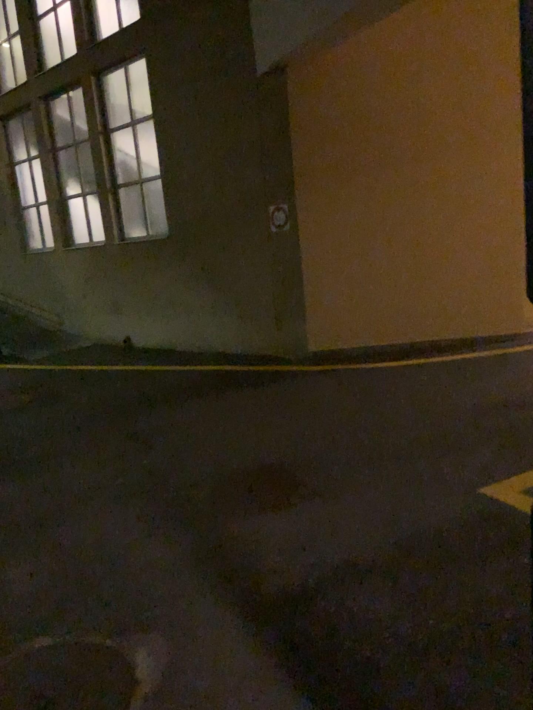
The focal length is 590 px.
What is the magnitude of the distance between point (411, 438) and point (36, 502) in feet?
8.94

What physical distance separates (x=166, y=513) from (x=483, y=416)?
2.69 m

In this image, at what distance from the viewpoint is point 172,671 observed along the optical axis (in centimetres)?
215

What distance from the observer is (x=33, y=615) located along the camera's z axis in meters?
2.61

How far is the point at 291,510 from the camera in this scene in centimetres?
343

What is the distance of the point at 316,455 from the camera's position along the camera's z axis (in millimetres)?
4348

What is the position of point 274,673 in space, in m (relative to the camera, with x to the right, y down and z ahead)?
(0.03, 1.17, 2.10)

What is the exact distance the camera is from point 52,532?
3.47m

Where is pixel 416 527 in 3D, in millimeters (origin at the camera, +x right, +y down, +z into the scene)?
(789, 939, 3074)

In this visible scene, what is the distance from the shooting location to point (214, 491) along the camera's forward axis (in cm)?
384

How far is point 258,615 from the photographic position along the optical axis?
2.45 meters

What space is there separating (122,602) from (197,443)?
7.48 ft

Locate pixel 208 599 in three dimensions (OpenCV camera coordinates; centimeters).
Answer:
(-25, 112, 261)

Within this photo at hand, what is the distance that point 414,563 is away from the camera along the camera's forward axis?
2734 millimetres

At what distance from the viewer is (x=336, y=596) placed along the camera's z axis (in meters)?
2.53

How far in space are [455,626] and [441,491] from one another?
128 cm

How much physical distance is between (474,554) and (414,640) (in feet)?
2.29
